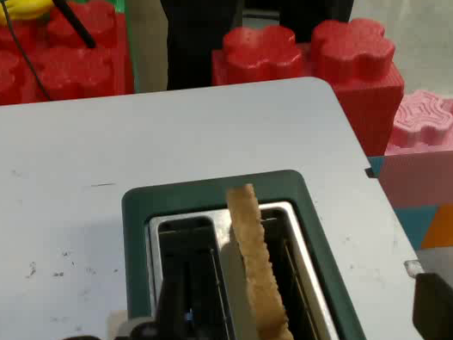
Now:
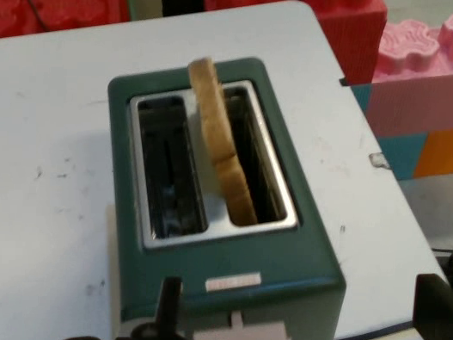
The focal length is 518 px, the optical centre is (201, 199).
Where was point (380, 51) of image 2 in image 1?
[394, 124]
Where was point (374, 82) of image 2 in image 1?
[386, 154]
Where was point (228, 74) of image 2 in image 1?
[263, 192]
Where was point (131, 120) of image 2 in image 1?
[151, 245]
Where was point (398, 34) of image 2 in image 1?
[411, 106]
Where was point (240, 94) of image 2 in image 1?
[277, 215]
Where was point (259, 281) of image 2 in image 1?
out of view
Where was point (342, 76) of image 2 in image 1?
[368, 164]
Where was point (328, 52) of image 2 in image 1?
[351, 136]
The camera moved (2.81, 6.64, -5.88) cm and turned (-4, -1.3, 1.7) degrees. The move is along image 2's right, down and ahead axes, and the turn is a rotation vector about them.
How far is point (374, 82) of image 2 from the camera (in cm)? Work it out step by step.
In image 1: (386, 154)
Lens distortion: small
Without the rotation = (386, 154) rotated by (4, 1.3, -1.7) degrees = (399, 111)
Parallax in y = 111 - 82 = 29 px
Pixels from centre = 111 - 199 = -88 px
Depth = (focal length · move down - pixels from centre · move ahead) / parallax = (518 · 6.64 - (-88) · (-5.88)) / 29 = (3439.52 - 517.44) / 29 = 2922.08 / 29 = 100.8 cm
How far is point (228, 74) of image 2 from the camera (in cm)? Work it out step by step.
In image 1: (263, 192)
Lens distortion: small
Without the rotation = (263, 192) rotated by (4, 1.3, -1.7) degrees = (274, 154)
Parallax in y = 154 - 74 = 80 px
Pixels from centre = 154 - 199 = -45 px
Depth = (focal length · move down - pixels from centre · move ahead) / parallax = (518 · 6.64 - (-45) · (-5.88)) / 80 = (3439.52 - 264.6) / 80 = 3174.92 / 80 = 39.7 cm
